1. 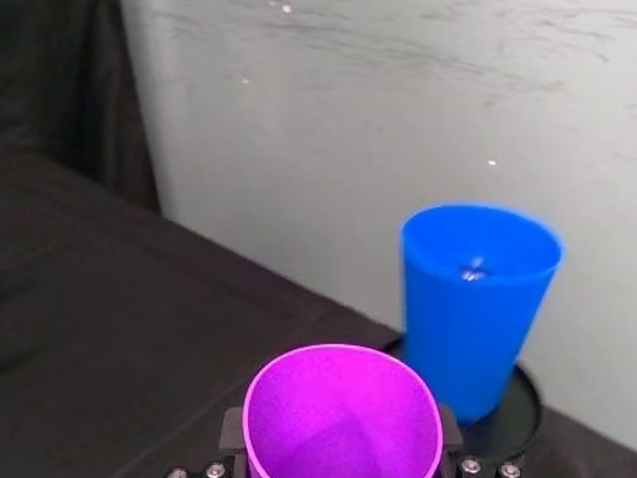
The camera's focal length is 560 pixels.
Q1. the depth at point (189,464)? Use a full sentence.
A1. Point (189,464) is at a depth of 0.333 m.

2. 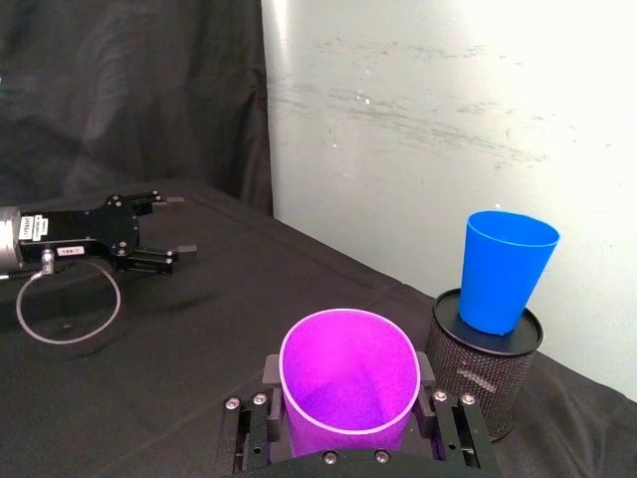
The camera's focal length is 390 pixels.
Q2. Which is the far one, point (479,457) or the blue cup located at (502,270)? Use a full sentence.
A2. Of the two, point (479,457) and the blue cup located at (502,270), the farther is the blue cup located at (502,270).

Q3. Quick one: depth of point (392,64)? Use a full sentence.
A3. The image puts point (392,64) at a depth of 0.772 m.

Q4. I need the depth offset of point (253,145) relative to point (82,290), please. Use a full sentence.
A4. The depth offset of point (253,145) relative to point (82,290) is 0.526 m.

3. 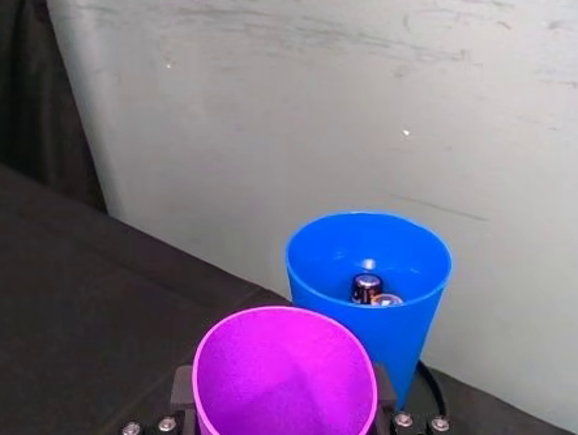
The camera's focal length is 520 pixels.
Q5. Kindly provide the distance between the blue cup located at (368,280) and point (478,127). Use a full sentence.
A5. The distance of the blue cup located at (368,280) from point (478,127) is about 0.407 m.

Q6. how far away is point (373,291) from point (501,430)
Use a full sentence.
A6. The distance from point (501,430) to point (373,291) is 0.173 m.

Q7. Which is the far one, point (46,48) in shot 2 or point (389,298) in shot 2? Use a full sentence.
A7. Of the pair point (46,48) in shot 2 and point (389,298) in shot 2, the one farther out is point (46,48) in shot 2.

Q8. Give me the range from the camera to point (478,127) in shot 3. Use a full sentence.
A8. The range from the camera to point (478,127) in shot 3 is 0.584 m.

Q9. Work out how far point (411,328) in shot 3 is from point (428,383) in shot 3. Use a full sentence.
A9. Point (428,383) in shot 3 lies at a distance from point (411,328) in shot 3 of about 0.077 m.

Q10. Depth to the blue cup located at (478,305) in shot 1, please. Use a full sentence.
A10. The blue cup located at (478,305) in shot 1 is at a depth of 0.206 m.

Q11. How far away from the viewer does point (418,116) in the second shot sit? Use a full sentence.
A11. The image puts point (418,116) in the second shot at a depth of 0.768 m.

